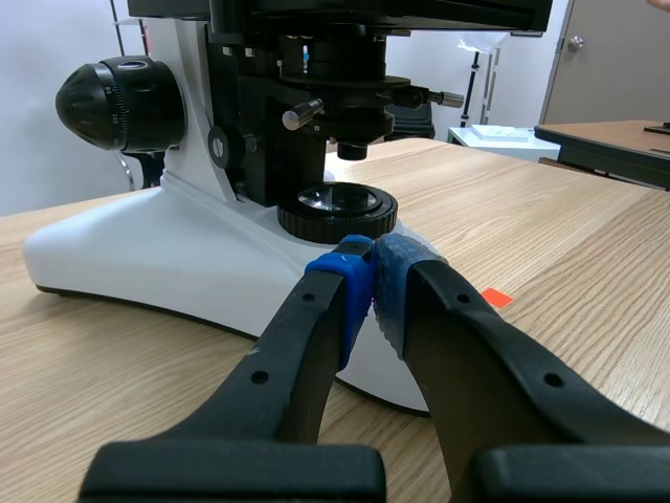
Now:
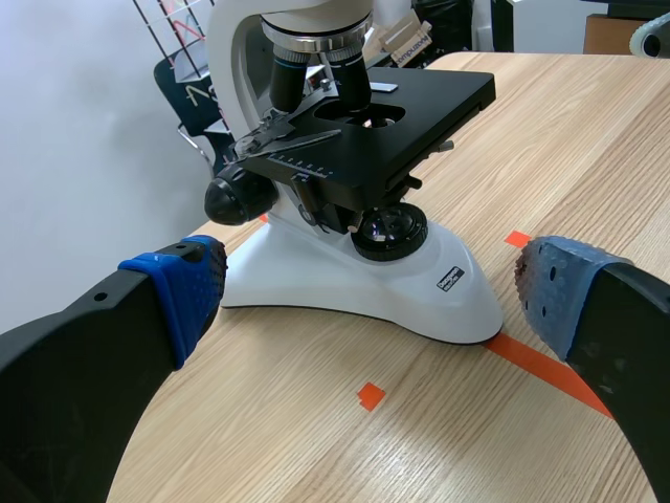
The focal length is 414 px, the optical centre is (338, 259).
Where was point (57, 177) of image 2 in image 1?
out of view
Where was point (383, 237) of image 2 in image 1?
[327, 207]
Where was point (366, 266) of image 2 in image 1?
[291, 247]
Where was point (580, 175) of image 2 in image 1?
[564, 252]
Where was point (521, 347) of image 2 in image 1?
hidden
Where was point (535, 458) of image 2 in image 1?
out of view
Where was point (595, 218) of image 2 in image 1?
[590, 295]
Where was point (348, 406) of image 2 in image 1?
hidden
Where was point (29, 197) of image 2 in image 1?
out of view
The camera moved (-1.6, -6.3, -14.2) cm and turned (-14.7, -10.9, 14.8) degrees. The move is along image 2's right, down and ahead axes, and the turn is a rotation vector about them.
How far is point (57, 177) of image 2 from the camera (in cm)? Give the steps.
In image 1: out of view, so can't triangulate
Depth by eye ≈ 116.2 cm
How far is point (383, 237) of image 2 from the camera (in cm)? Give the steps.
In image 1: (327, 207)
Lens distortion: small
Corrected for the turn = (327, 207) rotated by (14.7, 10.9, -14.8) degrees = (379, 87)
Shift in y = 87 - 237 = -150 px
Pixels from centre = 87 - 259 = -172 px
Depth = (focal length × move down - pixels from centre × move ahead) / shift = (414 × (-6.3) - (-172) × (-14.2)) / (-150) = (-2608.2 - 2442.4) / (-150) = -5050.6 / (-150) = 33.7 cm
